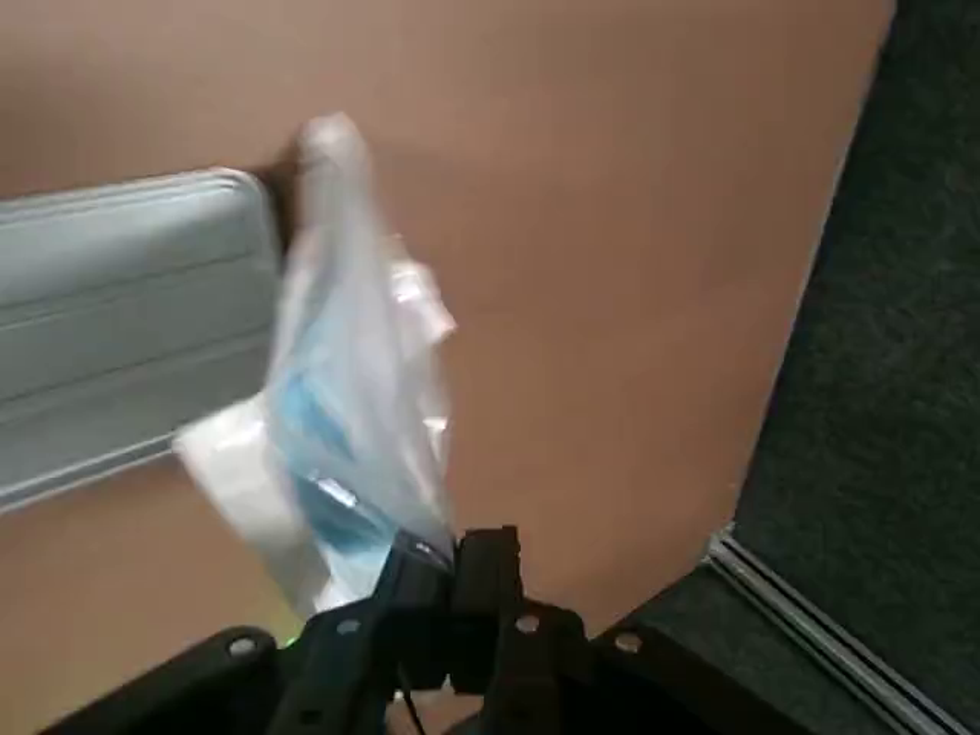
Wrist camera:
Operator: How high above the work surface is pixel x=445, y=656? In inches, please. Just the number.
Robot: 9.3
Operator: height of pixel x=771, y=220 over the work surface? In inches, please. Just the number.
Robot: 0.0
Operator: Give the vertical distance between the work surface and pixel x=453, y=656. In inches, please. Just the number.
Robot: 9.3
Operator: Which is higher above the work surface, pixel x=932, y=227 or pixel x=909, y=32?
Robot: pixel x=932, y=227
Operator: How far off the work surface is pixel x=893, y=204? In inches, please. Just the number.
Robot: 2.1
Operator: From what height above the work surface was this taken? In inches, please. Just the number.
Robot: 11.6
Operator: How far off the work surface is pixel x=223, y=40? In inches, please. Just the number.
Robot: 0.0
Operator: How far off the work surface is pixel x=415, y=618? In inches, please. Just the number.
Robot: 9.1
